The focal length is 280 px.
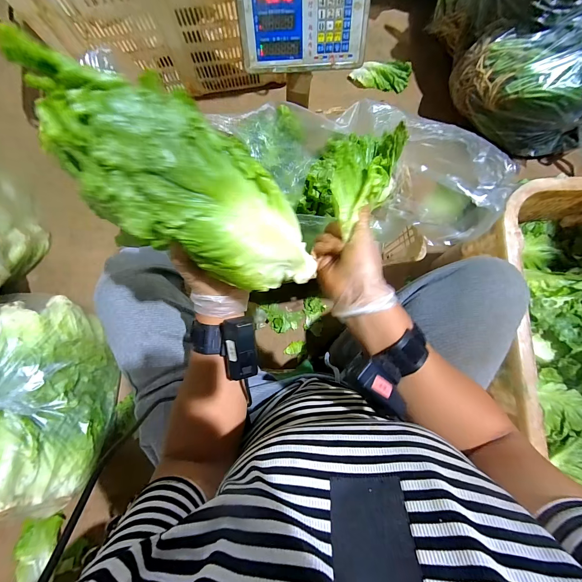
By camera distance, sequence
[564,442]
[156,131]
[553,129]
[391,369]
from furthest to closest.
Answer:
[553,129] > [564,442] > [391,369] > [156,131]

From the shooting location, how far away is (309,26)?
0.527 meters

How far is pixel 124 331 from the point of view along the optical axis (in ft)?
1.314

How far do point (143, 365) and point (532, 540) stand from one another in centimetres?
42.6

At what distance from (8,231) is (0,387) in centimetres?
40.7

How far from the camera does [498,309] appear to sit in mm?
381

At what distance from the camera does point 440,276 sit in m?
0.433

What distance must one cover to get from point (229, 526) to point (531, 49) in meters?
1.034

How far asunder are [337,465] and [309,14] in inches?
27.76

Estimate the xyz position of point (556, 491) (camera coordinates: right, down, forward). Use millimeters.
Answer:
(201, 153, 215)

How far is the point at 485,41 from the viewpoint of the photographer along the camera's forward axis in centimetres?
68.8

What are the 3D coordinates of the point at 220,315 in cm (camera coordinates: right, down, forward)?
(-8.2, 2.8, 33.1)

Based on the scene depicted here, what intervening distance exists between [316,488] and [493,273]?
355mm

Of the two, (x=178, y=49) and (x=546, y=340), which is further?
(x=178, y=49)

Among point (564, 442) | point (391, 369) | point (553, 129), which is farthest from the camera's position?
point (553, 129)

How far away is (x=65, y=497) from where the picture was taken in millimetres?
580

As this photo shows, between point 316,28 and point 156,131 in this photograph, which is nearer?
point 156,131

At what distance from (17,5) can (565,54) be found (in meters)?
1.170

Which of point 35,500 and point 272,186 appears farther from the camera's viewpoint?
point 35,500

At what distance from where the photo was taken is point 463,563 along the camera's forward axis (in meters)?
0.157

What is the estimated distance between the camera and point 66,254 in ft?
2.677

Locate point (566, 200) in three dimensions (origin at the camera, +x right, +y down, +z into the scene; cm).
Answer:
(48.8, -16.0, 50.1)

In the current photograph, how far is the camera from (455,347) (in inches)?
15.61
